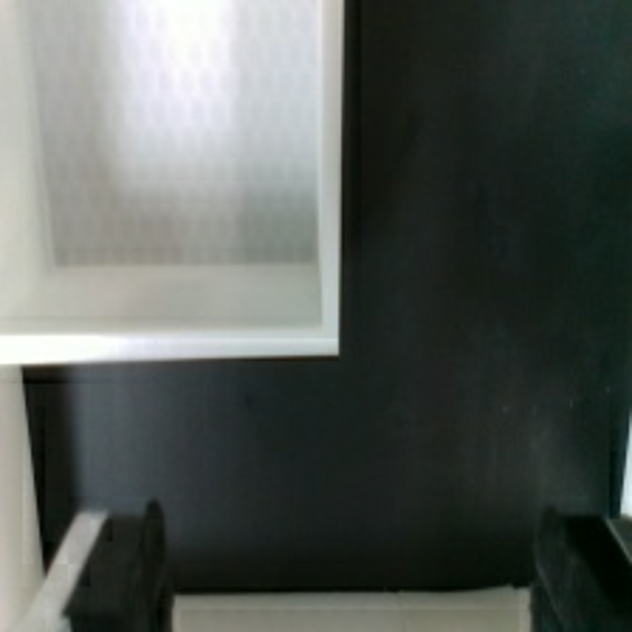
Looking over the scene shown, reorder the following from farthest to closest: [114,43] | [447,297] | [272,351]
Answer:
[447,297], [114,43], [272,351]

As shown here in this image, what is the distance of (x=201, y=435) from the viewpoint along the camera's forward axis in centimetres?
18.0

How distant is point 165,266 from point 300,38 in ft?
0.223

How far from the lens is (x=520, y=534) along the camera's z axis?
0.641 ft

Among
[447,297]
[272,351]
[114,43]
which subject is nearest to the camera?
[272,351]

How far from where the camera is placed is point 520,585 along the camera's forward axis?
0.656 feet

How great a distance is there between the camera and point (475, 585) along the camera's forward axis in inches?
7.82

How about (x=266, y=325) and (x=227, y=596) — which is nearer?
(x=266, y=325)

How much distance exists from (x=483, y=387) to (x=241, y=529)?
0.106 meters

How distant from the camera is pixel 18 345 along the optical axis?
0.125 meters

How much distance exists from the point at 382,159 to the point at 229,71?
57 millimetres

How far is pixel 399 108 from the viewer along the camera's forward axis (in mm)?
160

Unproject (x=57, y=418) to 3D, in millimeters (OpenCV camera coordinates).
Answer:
(-103, 24, 176)

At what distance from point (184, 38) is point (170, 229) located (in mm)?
38

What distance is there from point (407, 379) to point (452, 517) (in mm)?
43

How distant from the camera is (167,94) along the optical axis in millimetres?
154

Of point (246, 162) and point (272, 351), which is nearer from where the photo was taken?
point (272, 351)

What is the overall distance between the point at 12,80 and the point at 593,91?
0.664ft

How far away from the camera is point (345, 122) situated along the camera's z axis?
0.160 m

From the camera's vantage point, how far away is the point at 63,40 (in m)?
0.149

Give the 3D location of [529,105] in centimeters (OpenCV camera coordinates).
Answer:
(7.6, -4.2, 16.2)

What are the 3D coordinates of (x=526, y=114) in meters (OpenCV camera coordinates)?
(0.075, -0.040, 0.163)
